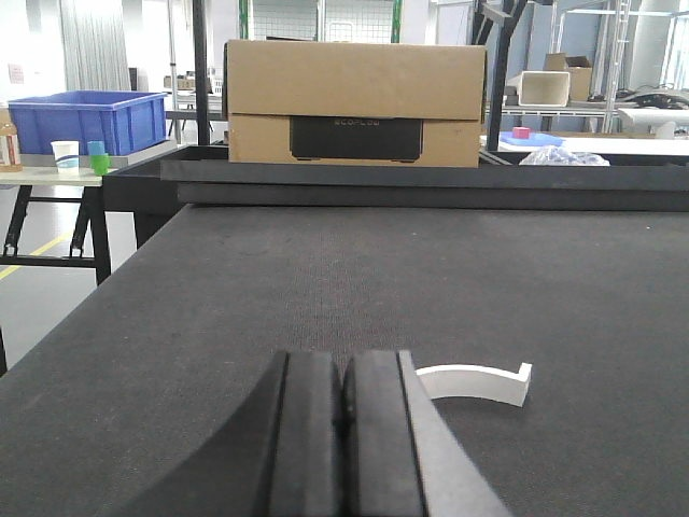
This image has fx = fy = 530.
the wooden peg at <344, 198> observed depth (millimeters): no wooden peg in view
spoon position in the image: no spoon visible
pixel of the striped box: no striped box in this image
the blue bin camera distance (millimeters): 1433
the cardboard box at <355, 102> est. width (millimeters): 206
